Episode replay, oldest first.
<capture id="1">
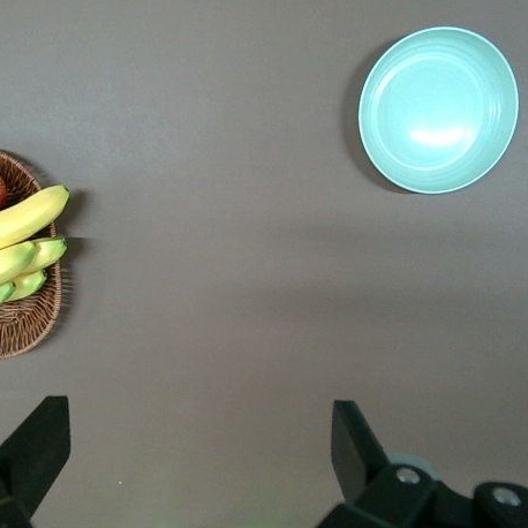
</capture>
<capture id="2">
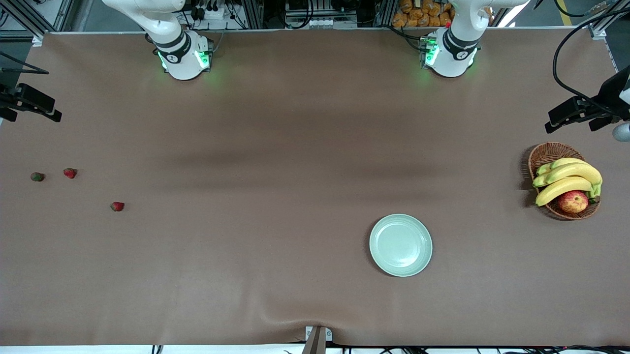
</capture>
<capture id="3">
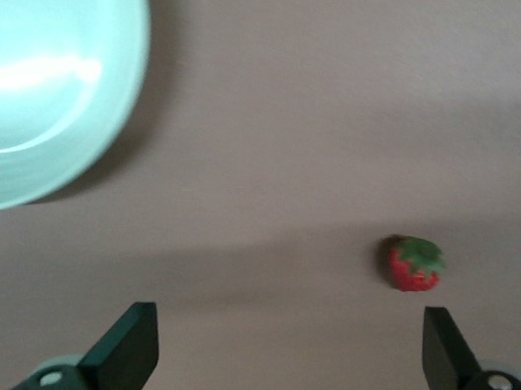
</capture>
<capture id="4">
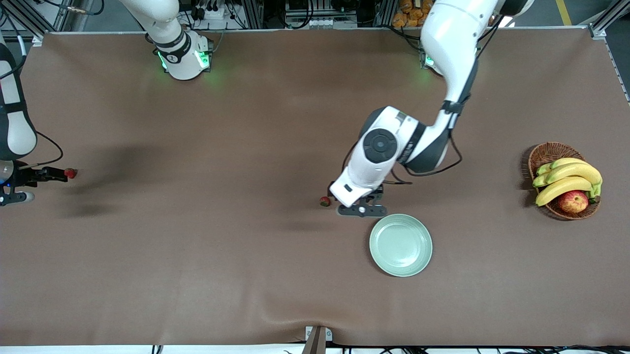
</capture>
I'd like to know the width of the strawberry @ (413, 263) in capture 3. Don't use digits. Three centimetres.
